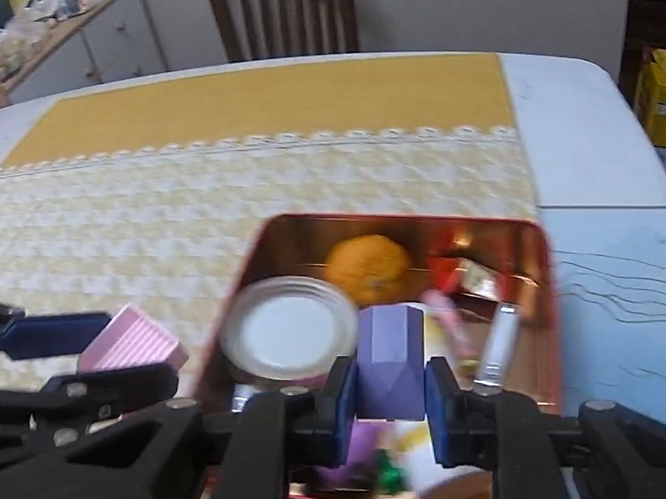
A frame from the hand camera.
[INFO] estimated width of the purple block at <389, 333>: 1.8 centimetres
